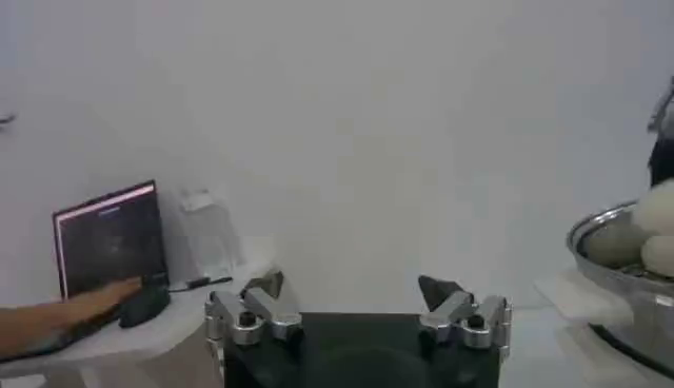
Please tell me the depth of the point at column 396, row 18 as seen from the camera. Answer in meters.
~0.658 meters
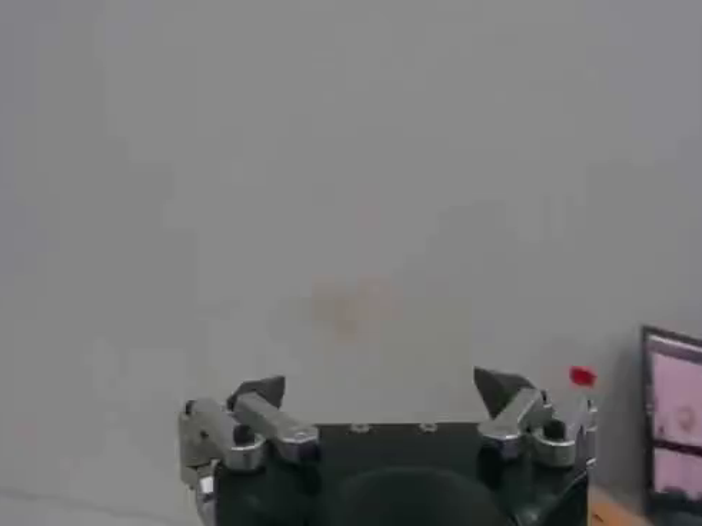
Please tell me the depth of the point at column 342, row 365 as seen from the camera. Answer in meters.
~0.635 meters
